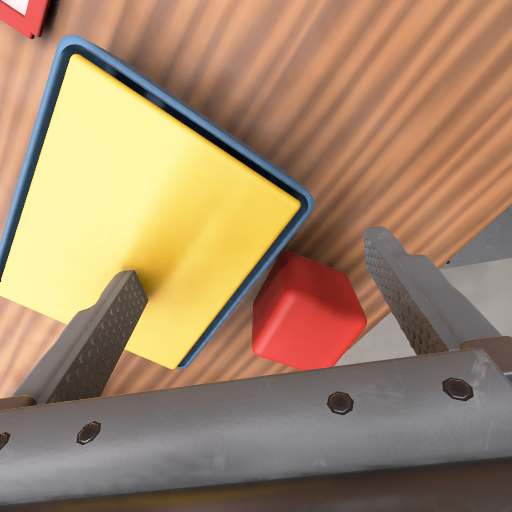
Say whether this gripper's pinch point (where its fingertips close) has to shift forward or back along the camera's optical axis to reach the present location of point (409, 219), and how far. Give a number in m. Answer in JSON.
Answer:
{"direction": "forward", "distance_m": 0.033}

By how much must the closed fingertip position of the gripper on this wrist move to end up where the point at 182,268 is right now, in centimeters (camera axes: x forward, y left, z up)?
(0.2, 3.3, -0.1)

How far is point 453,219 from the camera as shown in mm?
187

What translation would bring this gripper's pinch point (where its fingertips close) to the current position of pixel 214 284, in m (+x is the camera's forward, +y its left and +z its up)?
(0.007, 0.018, -0.009)

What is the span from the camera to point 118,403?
68mm

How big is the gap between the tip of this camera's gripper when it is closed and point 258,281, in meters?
0.057

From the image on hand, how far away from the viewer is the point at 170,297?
16.5 cm

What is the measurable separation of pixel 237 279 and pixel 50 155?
0.319 ft

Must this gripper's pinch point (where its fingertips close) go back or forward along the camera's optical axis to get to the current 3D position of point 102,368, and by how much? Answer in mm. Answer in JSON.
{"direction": "back", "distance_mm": 37}

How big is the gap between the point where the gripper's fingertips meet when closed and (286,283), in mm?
23

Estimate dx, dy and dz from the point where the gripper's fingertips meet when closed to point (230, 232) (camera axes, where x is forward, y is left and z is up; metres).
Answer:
(-0.008, 0.008, 0.016)

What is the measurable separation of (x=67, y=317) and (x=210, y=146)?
12.4 centimetres

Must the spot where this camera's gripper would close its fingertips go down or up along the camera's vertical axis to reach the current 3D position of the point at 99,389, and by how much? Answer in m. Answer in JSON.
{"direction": "down", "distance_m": 0.043}

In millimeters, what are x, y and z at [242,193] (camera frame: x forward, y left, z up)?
(137, 6, 27)

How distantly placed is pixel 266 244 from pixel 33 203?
106 millimetres

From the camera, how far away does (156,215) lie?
14.3 cm

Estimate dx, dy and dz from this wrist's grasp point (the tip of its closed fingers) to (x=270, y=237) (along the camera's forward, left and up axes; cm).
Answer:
(-0.7, -1.0, 1.4)

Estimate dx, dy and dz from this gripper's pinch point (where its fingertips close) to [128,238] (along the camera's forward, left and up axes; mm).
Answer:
(-6, 57, 14)

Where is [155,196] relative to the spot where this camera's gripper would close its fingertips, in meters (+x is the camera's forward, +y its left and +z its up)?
(-0.016, 0.041, 0.032)

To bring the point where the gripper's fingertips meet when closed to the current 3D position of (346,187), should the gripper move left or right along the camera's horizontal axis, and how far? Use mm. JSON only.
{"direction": "right", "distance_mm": 55}
